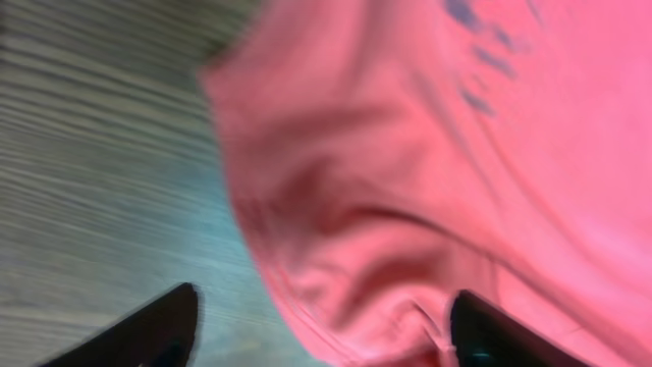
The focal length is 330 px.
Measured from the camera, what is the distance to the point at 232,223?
18.8 centimetres

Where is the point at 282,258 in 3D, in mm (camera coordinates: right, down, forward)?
(-27, 45, 201)

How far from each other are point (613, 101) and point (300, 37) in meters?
0.162

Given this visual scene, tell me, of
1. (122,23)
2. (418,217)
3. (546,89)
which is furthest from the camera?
(418,217)

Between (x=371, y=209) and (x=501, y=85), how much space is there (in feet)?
0.300

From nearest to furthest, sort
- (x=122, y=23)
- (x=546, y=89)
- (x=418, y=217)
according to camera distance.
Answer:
1. (x=122, y=23)
2. (x=546, y=89)
3. (x=418, y=217)

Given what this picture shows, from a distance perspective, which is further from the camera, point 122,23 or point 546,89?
point 546,89

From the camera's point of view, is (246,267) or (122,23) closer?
(122,23)

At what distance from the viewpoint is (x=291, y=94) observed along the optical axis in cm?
15.7

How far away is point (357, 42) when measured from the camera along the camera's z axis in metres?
0.149

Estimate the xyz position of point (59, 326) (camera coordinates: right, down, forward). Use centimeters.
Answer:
(-17.7, 9.4, 21.6)

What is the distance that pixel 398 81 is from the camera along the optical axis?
0.158 m

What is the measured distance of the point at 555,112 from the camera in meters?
0.169

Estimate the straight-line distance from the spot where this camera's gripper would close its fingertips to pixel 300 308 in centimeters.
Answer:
13.6

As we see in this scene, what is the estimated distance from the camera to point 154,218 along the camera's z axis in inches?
7.24

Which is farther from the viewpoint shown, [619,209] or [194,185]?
[619,209]

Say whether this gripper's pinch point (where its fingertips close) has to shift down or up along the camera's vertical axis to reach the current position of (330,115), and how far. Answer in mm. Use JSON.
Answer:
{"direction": "up", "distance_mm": 67}

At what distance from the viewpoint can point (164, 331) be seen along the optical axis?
7.5 cm

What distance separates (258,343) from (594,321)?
0.249m

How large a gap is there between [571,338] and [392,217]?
189 millimetres

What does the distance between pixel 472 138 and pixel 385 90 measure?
0.177 ft

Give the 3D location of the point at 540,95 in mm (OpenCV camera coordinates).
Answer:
(107, -45, 164)

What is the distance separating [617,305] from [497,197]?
0.146 metres

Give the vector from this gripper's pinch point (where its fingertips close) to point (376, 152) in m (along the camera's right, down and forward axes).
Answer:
(0.027, -0.050, 0.078)

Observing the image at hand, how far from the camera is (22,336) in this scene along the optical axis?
0.718ft

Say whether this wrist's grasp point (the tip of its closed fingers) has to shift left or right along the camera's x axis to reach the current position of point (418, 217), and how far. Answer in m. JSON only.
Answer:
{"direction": "right", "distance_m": 0.054}

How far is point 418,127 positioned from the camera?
169 mm
